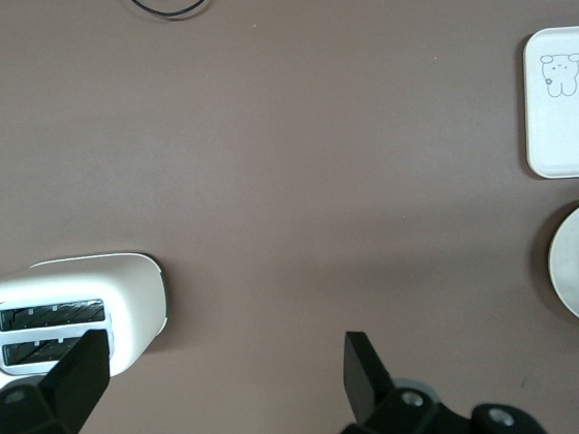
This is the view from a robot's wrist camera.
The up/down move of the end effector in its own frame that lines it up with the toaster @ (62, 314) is 11cm down.
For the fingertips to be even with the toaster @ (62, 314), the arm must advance 35cm.
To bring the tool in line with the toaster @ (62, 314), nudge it left.
